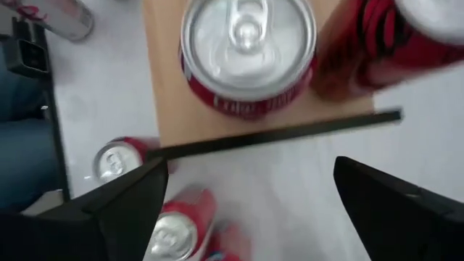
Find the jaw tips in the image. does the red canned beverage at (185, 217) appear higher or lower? In the image, the red canned beverage at (185, 217) appears lower than the jaw tips.
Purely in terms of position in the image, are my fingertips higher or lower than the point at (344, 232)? The fingertips are higher in the image.
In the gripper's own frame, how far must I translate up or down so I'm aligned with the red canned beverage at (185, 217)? For the arm to point straight at the red canned beverage at (185, 217), its up/down shift in the gripper frame is 111 mm down.
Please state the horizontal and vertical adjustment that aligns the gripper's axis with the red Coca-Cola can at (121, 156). The in-plane displacement from the gripper axis to the red Coca-Cola can at (121, 156) amounts to 129 mm left and 58 mm down.
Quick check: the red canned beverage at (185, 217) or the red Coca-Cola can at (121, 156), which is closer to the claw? In the comparison of the red canned beverage at (185, 217) and the red Coca-Cola can at (121, 156), the gripper's nearest is the red canned beverage.
